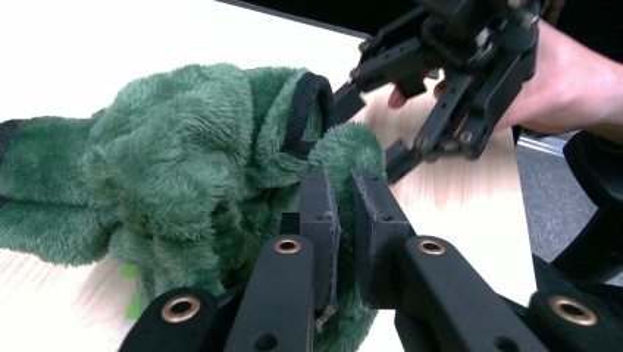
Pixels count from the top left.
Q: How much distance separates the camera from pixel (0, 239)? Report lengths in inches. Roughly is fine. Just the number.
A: 5
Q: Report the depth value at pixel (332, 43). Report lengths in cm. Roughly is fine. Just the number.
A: 35
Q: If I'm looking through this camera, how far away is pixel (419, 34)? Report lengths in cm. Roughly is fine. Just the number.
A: 21
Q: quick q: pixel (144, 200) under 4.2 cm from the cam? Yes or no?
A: no
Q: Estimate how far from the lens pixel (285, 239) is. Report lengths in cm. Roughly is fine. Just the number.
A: 7
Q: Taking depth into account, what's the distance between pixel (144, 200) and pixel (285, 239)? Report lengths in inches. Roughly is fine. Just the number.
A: 2
